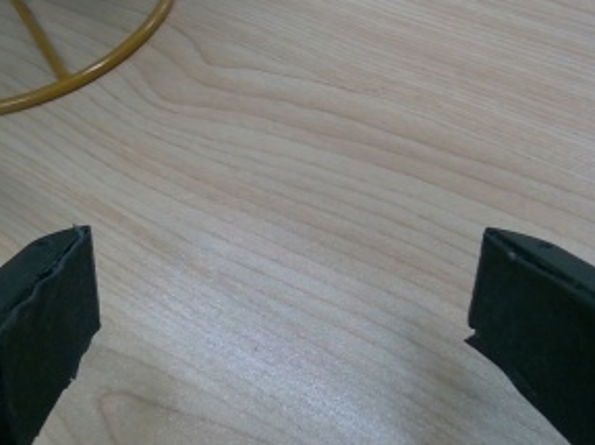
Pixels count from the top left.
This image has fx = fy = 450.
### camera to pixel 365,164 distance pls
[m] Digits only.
0.152

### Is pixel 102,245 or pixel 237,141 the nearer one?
pixel 102,245

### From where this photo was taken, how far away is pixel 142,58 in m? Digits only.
0.178

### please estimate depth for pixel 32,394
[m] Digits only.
0.063

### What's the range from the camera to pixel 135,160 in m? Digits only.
0.151

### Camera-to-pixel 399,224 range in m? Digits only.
0.141

